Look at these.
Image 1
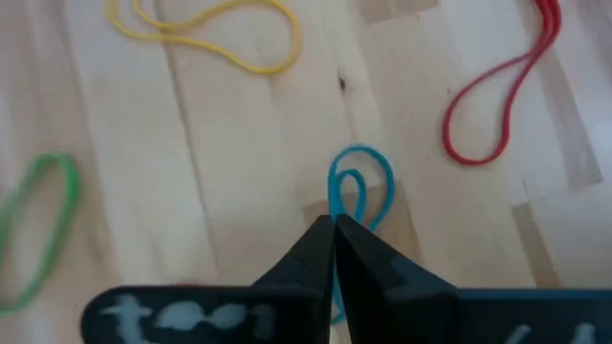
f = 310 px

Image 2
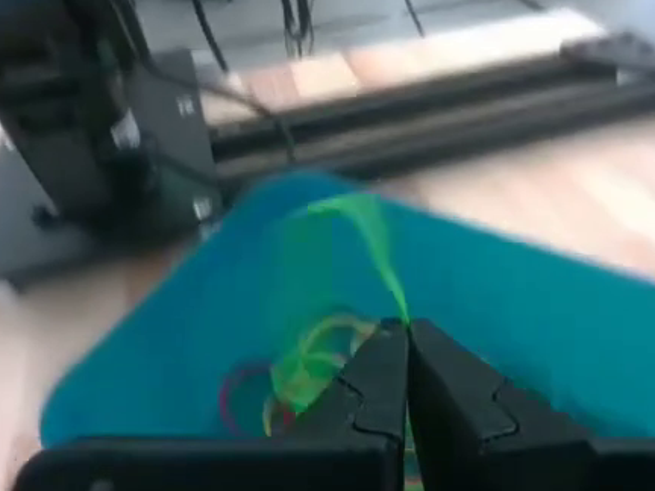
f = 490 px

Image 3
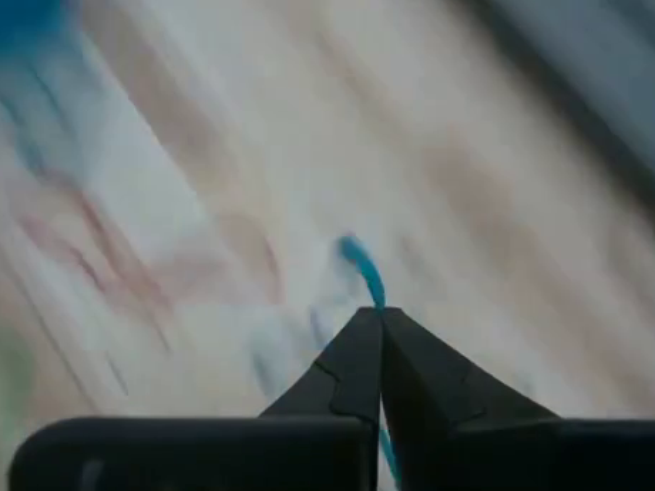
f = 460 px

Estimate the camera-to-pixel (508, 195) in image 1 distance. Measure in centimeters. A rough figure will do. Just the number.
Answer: 14
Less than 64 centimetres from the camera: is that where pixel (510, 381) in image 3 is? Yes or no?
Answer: yes
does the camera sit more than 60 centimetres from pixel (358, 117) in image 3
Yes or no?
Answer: no
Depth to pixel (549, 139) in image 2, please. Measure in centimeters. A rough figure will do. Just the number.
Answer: 31
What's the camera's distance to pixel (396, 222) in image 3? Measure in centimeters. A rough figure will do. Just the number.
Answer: 28
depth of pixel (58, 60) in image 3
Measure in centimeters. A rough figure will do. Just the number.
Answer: 30
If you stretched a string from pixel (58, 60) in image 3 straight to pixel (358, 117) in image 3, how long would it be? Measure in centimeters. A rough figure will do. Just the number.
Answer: 20
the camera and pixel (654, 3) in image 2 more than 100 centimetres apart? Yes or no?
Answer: yes
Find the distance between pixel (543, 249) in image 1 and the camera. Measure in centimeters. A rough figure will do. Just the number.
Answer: 13
